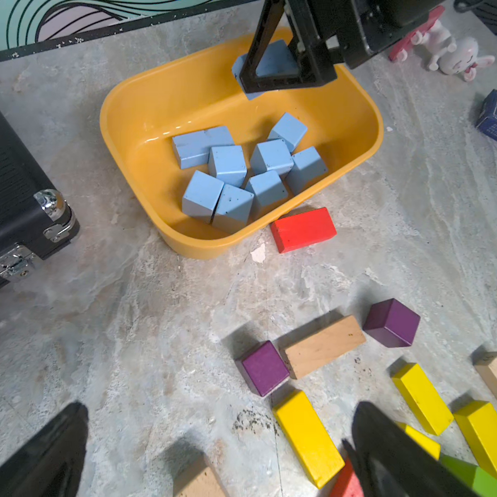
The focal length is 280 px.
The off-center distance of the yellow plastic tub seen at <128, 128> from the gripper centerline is 88 mm to the left.
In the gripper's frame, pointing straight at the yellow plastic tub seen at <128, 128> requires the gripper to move up.
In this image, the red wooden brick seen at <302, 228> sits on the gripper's right.
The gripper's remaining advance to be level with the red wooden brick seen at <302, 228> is 197 mm.
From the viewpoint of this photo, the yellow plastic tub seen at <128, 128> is 268 mm away.
